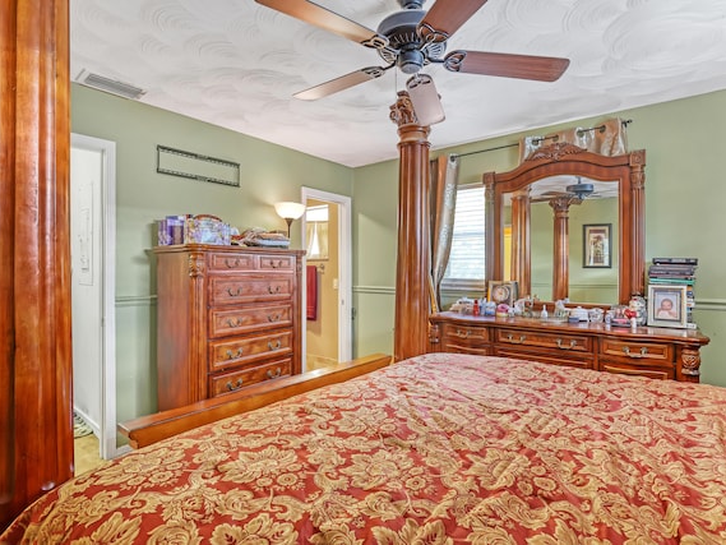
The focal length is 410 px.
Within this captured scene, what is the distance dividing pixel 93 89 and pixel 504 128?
3.06 meters

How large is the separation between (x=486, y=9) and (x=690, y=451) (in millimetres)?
1903

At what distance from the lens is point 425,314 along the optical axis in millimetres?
2982

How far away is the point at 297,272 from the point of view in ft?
11.1

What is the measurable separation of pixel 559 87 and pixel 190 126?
2719 mm

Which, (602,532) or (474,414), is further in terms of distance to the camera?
(474,414)

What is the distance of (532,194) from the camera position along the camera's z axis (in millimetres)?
3414

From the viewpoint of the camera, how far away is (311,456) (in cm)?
98

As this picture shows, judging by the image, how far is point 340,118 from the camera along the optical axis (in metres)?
3.24

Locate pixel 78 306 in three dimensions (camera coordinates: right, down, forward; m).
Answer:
(-2.30, 0.28, 3.34)

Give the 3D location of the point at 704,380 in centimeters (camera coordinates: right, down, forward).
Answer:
(232, 74, 278)

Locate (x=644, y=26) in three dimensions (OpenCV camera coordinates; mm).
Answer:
(1395, -1218, 2031)

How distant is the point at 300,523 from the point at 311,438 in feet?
1.21

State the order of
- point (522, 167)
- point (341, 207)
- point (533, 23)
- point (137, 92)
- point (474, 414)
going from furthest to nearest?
point (341, 207), point (522, 167), point (137, 92), point (533, 23), point (474, 414)

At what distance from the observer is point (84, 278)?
10.5 feet

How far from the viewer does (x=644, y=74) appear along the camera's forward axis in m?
2.52

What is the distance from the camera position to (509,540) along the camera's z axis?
0.68 metres

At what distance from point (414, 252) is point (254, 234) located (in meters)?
1.24

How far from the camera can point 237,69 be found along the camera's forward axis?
8.18 feet

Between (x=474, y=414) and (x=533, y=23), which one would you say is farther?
(x=533, y=23)

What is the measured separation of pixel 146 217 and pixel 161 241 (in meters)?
0.23

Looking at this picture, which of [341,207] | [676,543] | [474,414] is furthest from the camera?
[341,207]

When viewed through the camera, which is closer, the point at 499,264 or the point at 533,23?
the point at 533,23
